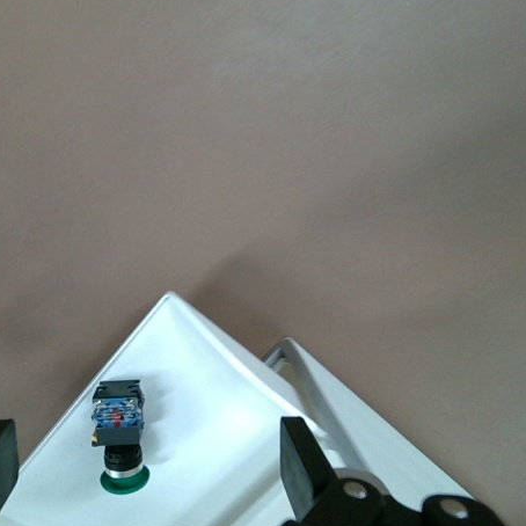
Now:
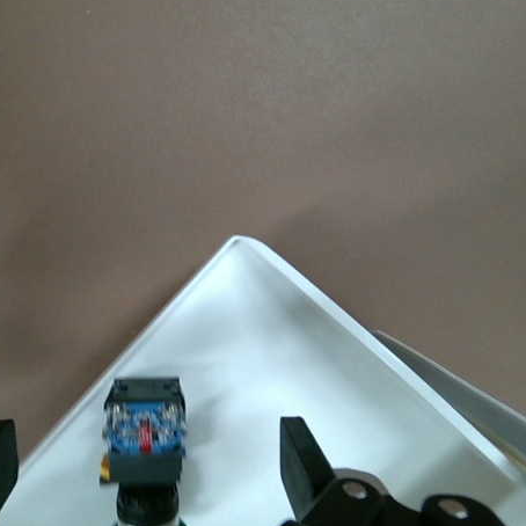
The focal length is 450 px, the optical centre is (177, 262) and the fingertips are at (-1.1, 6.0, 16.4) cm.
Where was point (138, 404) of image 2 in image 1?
[111, 399]
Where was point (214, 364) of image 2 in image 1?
[162, 371]
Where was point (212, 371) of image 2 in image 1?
[161, 375]
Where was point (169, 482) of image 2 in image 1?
[134, 444]
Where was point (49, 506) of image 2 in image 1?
[66, 461]
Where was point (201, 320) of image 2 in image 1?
[151, 344]
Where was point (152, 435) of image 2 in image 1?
[120, 416]
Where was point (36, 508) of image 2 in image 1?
[58, 462]
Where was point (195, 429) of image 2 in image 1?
[151, 411]
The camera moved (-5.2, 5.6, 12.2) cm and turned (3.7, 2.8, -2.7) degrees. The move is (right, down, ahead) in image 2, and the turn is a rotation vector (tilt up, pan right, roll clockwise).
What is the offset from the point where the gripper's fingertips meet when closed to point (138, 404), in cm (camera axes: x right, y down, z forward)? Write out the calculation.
Match in image 1: (111, 399)
Lens distortion: small
Corrected for the turn = (111, 399) rotated by (-3.7, -2.8, 2.7) degrees = (79, 429)
Shift in x = 79 - 138 = -59 px
Pixels from centre = 79 - 177 = -98 px
Depth = (focal length × move right - pixels from centre × move ahead) / shift = (450 × (-5.2) - (-98) × 12.2) / (-59) = (-2340 - (-1195.6)) / (-59) = -1144.4 / (-59) = 19.4 cm
Right of the camera = (x - centre x) × depth / focal length = (138 - 177) × 19.4 / 450 = -1.7 cm
Down from the camera = (y - centre y) × depth / focal length = (404 - 262) × 19.4 / 450 = 6.1 cm
Offset = (right, down, depth) - fingertips = (-1.7, 6.1, 19.4) - (-1.1, 6.0, 16.4) = (-0.6, 0.1, 3.0) cm
Is that point where the fingertips would close? no
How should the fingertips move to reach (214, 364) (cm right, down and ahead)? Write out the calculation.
Match in image 1: (162, 371)
Lens distortion: small
Corrected for the turn = (162, 371) rotated by (-3.7, -2.8, 2.7) degrees = (134, 401)
Shift in x = 134 - 214 = -80 px
Pixels from centre = 134 - 177 = -43 px
Depth = (focal length × move right - pixels from centre × move ahead) / shift = (450 × (-5.2) - (-43) × 12.2) / (-80) = (-2340 - (-524.6)) / (-80) = -1815.4 / (-80) = 22.7 cm
Right of the camera = (x - centre x) × depth / focal length = (214 - 177) × 22.7 / 450 = 1.9 cm
Down from the camera = (y - centre y) × depth / focal length = (364 - 262) × 22.7 / 450 = 5.1 cm
Offset = (right, down, depth) - fingertips = (1.9, 5.1, 22.7) - (-1.1, 6.0, 16.4) = (3.0, -0.9, 6.3) cm
Is that point where the fingertips would close? no
